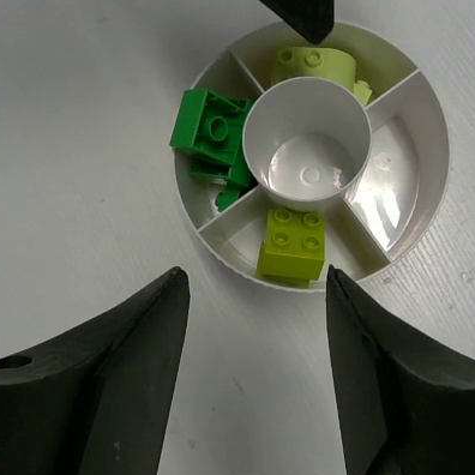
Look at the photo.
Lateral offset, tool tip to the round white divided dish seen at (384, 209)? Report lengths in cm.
7.8 centimeters right

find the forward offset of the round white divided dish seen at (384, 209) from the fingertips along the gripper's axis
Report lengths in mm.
129 millimeters

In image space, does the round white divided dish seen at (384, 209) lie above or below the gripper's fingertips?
above

